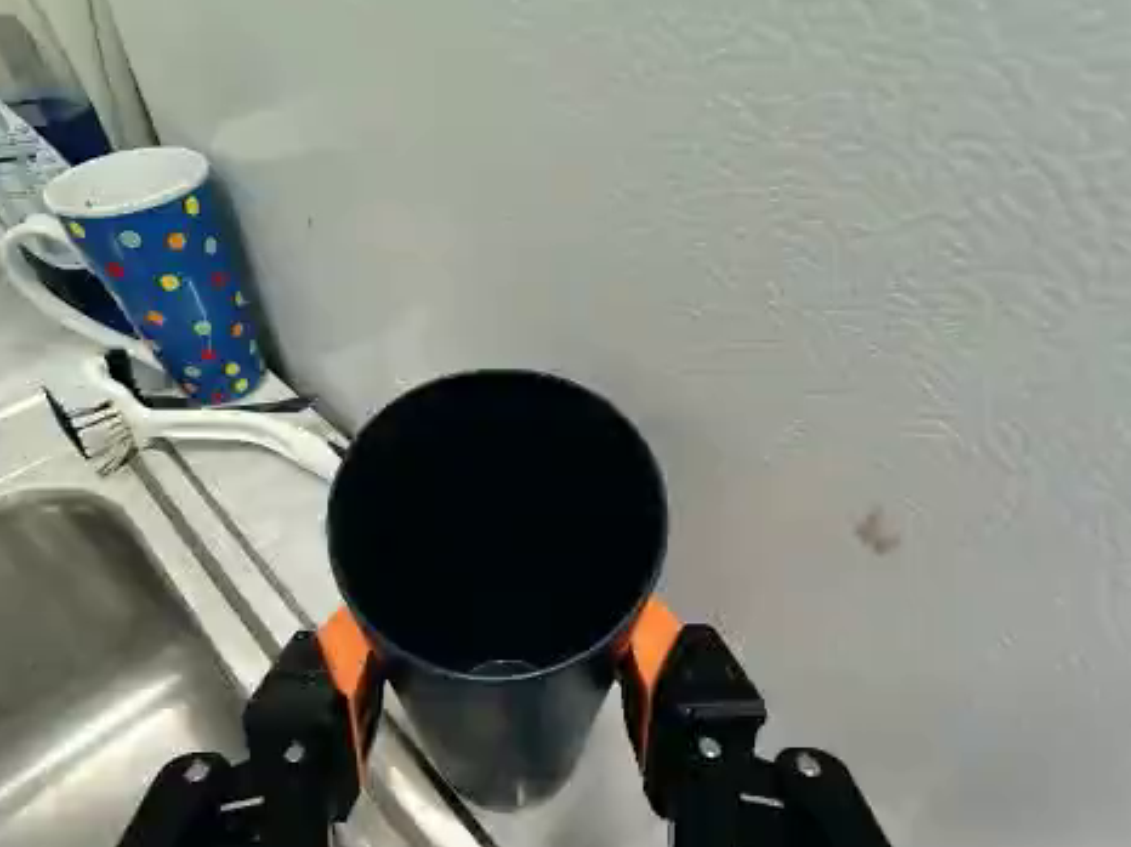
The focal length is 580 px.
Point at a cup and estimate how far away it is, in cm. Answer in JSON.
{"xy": [137, 219], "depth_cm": 30.3}
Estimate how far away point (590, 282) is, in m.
0.166
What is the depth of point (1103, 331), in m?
0.089
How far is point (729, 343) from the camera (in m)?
0.142
